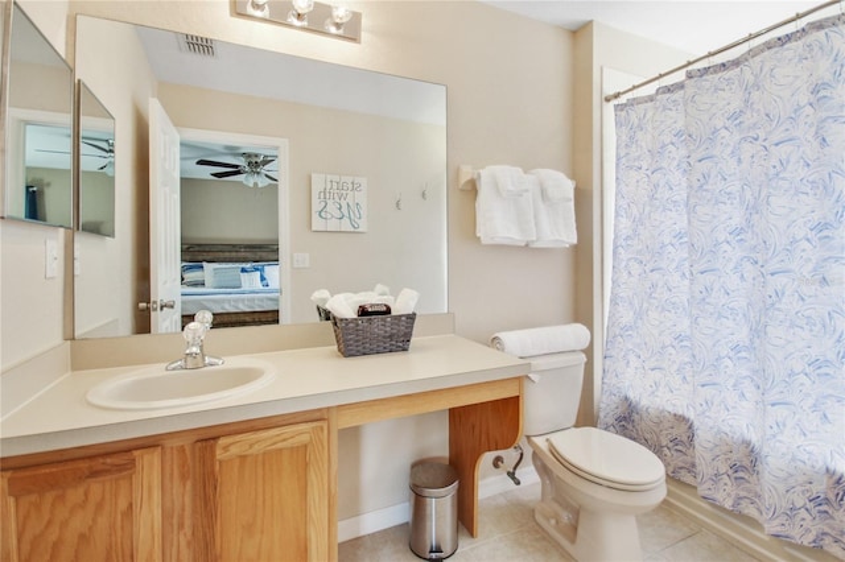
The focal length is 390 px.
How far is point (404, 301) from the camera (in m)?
1.610
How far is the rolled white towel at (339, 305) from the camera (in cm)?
151.0
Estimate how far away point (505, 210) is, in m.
1.908
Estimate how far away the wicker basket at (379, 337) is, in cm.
152.2
